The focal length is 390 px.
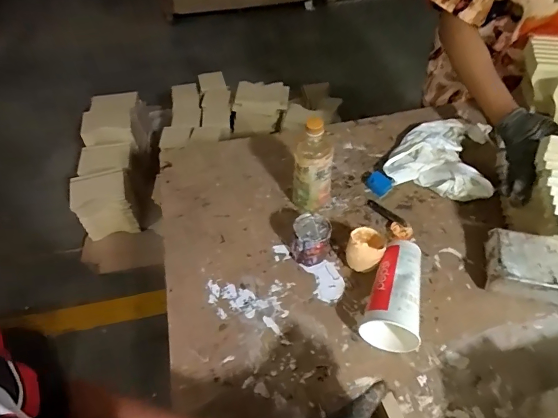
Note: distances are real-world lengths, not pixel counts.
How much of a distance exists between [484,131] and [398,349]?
56.5 cm

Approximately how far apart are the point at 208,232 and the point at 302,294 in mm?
211

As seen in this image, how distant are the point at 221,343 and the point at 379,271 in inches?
10.79

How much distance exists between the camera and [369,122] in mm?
906

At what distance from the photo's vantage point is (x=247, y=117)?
1.608 m

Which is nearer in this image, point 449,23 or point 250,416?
point 250,416

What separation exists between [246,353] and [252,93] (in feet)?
3.676

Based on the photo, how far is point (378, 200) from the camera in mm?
788

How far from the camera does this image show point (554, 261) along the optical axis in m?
0.640

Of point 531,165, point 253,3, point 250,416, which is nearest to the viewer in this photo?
point 250,416

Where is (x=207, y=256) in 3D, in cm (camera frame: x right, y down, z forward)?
(-12.7, 8.4, 70.5)

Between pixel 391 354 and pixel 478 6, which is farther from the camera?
pixel 478 6

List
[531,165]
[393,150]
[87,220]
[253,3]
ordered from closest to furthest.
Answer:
[531,165] → [393,150] → [87,220] → [253,3]

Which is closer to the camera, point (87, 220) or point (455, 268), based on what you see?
point (455, 268)

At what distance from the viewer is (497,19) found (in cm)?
81.2

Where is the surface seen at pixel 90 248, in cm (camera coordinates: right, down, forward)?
(-75.2, 15.6, 157.2)

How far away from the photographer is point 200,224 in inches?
29.61

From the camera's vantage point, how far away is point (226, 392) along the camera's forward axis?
1.884 ft

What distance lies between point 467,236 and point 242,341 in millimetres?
451

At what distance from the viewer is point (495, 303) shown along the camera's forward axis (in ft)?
2.160

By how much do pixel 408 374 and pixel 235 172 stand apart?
496mm

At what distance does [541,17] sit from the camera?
760mm

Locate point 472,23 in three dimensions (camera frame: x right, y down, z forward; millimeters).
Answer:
(390, -374, 794)
